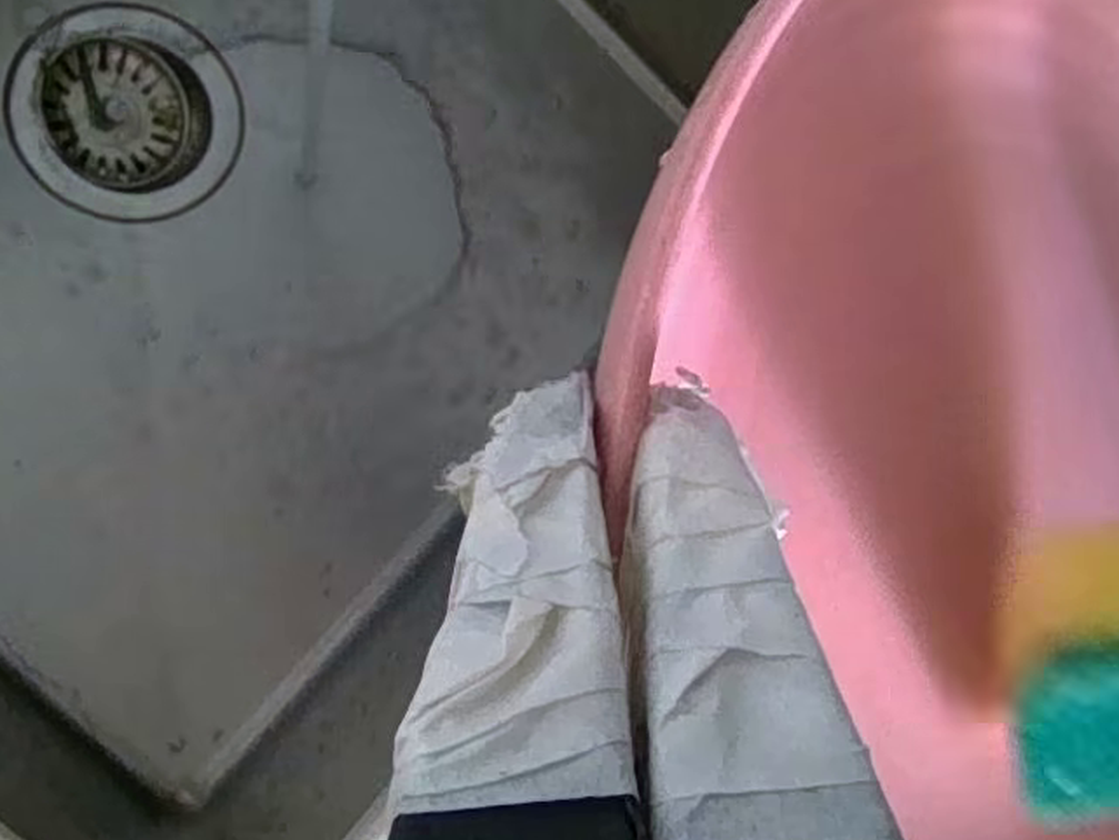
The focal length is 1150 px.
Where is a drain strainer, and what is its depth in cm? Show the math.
Pixel: (124, 105)
Opposite edges: (6, 112), (243, 112)
Apparent size = 243 − 6 = 237 px
True size ≈ 11.8 cm
Depth = focal length × true size ÷ apparent size = 1150 × 11.8 ÷ 237 = 57.3 cm
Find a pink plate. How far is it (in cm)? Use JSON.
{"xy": [1009, 302], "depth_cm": 18.2}
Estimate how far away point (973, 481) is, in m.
0.182
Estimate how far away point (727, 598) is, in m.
0.096
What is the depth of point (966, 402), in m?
0.179
